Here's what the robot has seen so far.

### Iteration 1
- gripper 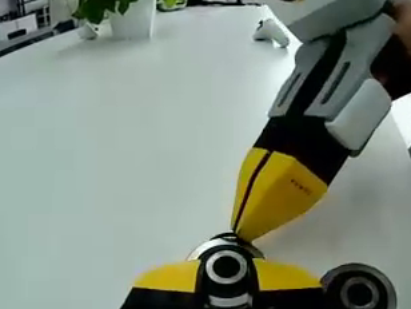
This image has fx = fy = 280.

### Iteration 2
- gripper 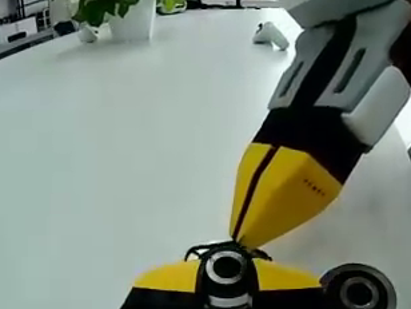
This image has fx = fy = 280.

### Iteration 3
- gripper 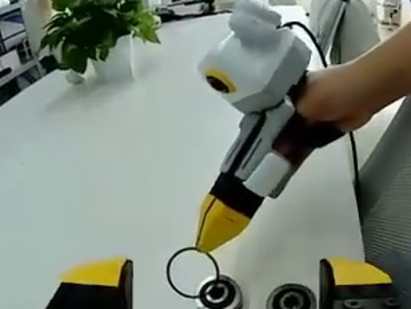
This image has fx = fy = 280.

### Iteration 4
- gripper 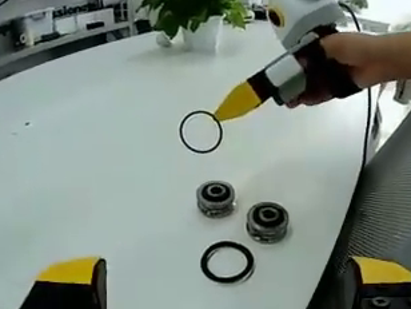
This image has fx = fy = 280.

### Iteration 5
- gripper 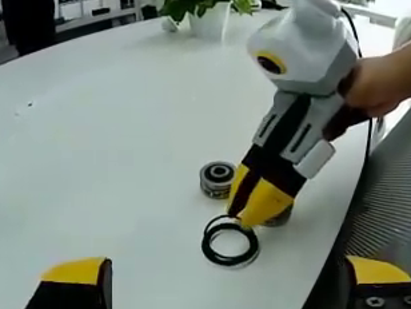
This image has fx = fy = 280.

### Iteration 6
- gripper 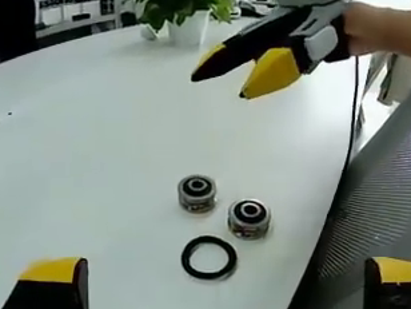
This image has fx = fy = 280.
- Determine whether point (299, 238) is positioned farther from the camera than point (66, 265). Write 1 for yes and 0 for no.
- 1
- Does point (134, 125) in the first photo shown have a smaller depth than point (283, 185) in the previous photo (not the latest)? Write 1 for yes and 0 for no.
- 0
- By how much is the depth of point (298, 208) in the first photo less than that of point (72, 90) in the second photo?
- 29.5 cm
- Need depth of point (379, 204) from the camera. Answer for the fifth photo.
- ~27.8 cm
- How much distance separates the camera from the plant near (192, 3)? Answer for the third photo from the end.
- ~82.1 cm
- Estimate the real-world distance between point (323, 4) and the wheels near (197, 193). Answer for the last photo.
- ~22.6 cm
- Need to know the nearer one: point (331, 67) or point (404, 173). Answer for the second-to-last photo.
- point (331, 67)
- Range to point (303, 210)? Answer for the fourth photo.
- ~29.5 cm
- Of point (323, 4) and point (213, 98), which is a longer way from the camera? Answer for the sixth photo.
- point (213, 98)
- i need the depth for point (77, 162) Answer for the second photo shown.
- ~24.4 cm
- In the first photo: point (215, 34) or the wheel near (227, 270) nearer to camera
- the wheel near (227, 270)
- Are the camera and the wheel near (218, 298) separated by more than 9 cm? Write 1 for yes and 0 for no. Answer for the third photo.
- 1
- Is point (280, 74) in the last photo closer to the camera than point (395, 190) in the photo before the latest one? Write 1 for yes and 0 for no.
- 1
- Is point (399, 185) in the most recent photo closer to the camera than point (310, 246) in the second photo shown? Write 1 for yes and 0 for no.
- 0
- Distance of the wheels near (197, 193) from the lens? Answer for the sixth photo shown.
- ~29.1 cm
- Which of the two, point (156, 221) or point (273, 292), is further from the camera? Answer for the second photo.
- point (156, 221)
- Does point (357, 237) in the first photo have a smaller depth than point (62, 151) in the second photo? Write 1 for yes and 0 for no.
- 1
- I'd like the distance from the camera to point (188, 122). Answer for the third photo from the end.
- ~49.1 cm
